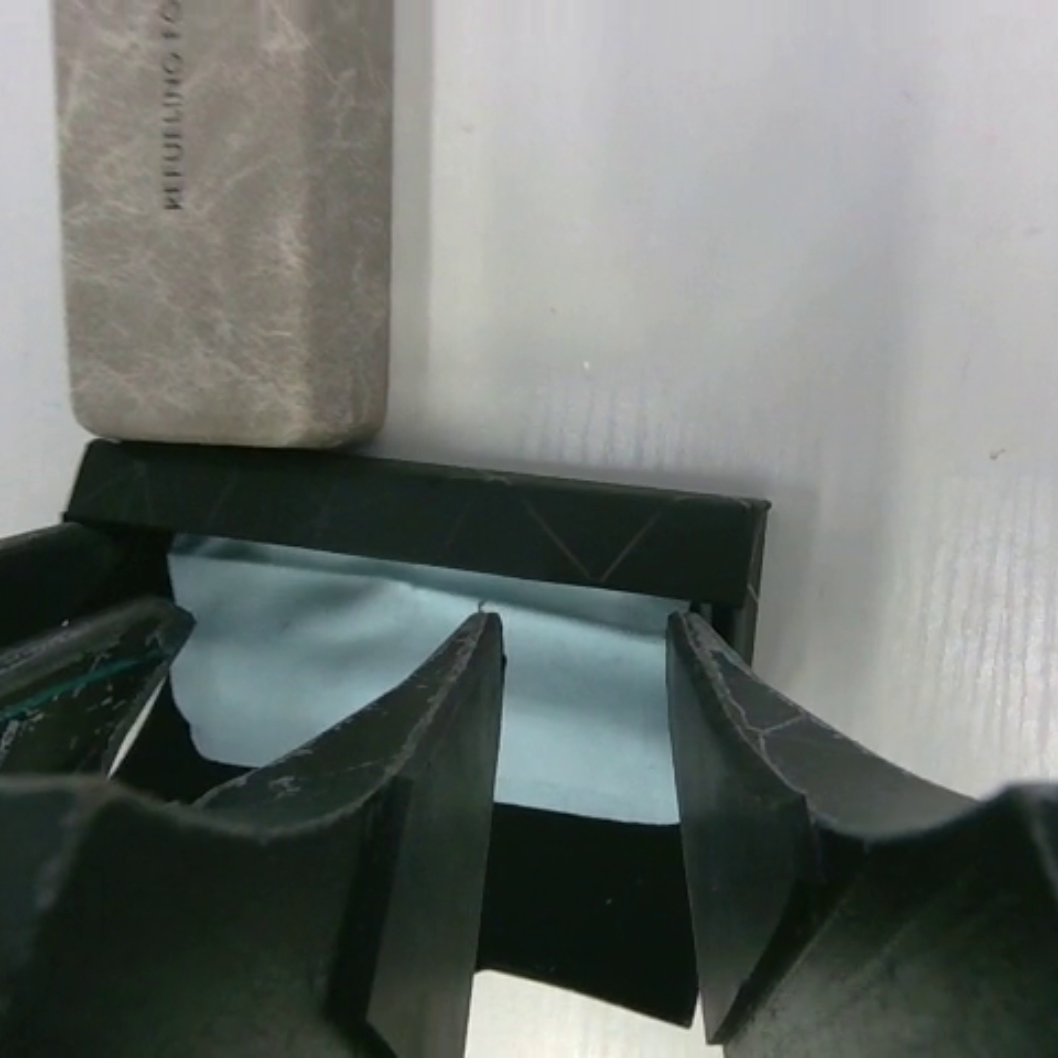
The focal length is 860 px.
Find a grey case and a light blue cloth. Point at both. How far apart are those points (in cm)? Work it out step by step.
Grey case: pixel (225, 126), depth ≈ 17.3 cm
Light blue cloth: pixel (309, 633), depth ≈ 20.6 cm
Gap in the image plane ≈ 10.7 cm
Depth gap = 20.6 − 17.3 = 3.3 cm
Total distance = √(gap in the image plane² + depth gap²) = √(10.7² + 3.3²) = 11.2 cm
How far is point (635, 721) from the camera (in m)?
0.186
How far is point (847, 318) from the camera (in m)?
0.171
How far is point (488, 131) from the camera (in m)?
0.190
